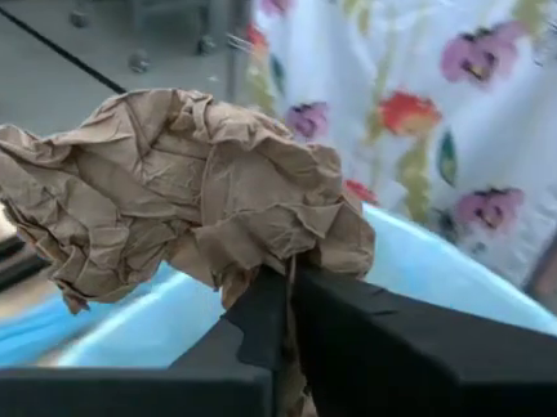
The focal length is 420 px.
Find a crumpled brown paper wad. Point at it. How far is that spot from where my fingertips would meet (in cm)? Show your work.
Where the fingertips would meet: at (285, 280), depth ≈ 10.9 cm
Crumpled brown paper wad: at (173, 187), depth ≈ 11.4 cm
Ahead = object depth - fingertip depth = 11.4 - 10.9 = 0.5 cm
Right of the fingertips ≈ -3.0 cm
Down from the fingertips ≈ -2.5 cm
Distance = √(ahead² + right² + down²) = √(0.5² + (-3.0)² + (-2.5)²) = 3.9 cm
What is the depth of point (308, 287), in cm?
8.8
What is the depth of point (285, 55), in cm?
133.5
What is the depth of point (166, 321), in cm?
21.6
